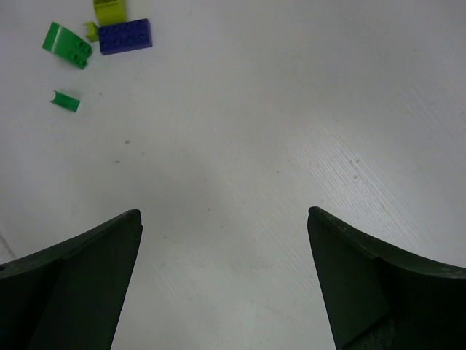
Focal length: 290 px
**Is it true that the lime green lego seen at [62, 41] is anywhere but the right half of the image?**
yes

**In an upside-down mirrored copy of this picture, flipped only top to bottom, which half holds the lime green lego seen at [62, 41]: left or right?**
left

